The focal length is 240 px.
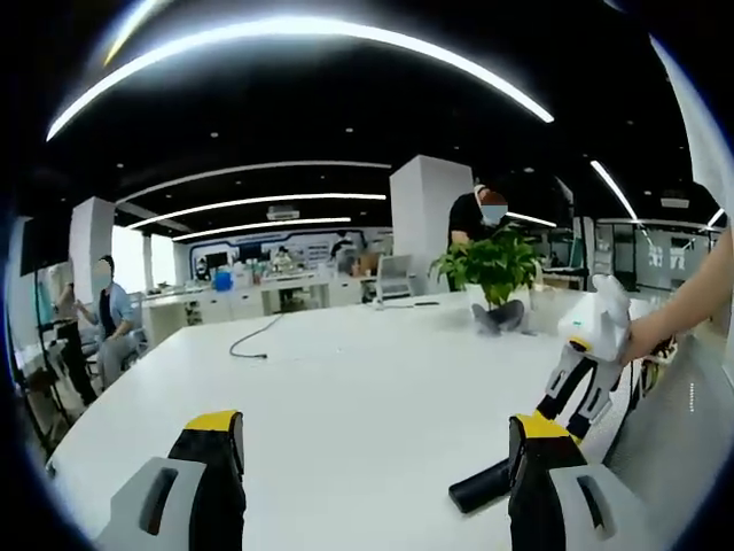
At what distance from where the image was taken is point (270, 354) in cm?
60.4

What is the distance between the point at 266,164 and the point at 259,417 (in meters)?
3.84

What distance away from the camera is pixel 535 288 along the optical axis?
1.981 feet

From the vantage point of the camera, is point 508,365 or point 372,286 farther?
point 372,286

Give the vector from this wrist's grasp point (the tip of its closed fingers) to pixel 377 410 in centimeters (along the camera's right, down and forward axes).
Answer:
(-0.1, 12.7, 23.0)

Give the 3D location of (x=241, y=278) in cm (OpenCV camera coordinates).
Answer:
(-190.7, -26.6, 293.7)

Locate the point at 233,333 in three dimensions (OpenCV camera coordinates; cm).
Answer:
(-56.2, 13.6, 80.1)

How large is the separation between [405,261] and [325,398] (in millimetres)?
2773

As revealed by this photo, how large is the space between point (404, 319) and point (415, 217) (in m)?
2.80

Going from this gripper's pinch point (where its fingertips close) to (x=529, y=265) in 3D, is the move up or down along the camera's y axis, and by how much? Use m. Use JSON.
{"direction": "up", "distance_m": 0.151}

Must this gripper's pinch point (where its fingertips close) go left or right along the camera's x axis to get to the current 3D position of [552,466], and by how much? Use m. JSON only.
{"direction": "right", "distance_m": 0.060}

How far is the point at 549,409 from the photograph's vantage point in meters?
0.21

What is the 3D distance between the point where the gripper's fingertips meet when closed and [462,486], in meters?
0.16

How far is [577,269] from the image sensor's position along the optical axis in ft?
4.31

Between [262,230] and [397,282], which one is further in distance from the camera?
[262,230]

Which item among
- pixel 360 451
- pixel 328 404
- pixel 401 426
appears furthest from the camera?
pixel 328 404

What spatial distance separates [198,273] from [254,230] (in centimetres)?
167.8

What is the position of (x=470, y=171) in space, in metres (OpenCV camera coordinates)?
(1.419, -1.981, 3.259)

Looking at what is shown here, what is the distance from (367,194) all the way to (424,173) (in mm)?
2206

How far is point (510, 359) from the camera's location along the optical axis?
1.568 feet

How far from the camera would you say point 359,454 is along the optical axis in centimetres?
25.8

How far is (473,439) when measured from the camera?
0.864ft

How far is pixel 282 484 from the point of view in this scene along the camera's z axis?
0.643 ft

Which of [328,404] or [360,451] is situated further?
[328,404]

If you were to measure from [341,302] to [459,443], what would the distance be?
8.620 feet

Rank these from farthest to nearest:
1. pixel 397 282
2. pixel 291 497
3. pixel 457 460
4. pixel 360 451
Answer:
1. pixel 397 282
2. pixel 360 451
3. pixel 457 460
4. pixel 291 497

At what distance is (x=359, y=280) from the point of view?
2.87 m
